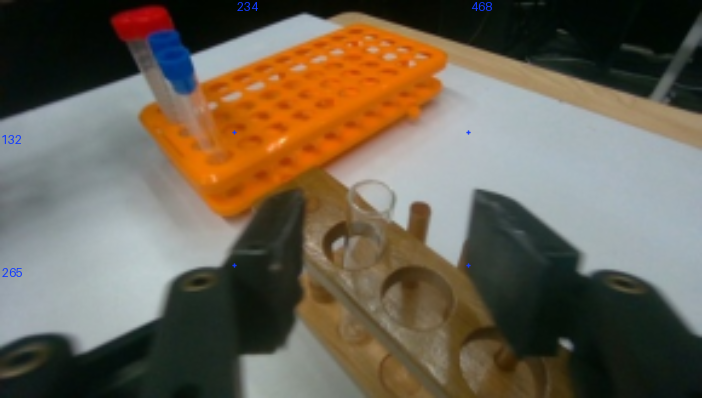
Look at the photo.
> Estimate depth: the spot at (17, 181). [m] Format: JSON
{"value_m": 0.303}
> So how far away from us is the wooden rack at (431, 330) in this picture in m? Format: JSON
{"value_m": 0.105}
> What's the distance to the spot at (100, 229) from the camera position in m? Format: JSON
{"value_m": 0.259}
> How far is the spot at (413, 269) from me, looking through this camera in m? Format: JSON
{"value_m": 0.123}
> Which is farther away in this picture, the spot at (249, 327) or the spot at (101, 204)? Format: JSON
{"value": "spot at (101, 204)"}
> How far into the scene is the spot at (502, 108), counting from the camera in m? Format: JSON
{"value_m": 0.339}
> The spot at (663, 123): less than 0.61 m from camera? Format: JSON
{"value": true}
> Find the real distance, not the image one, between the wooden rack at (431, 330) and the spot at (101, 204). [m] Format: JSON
{"value_m": 0.278}
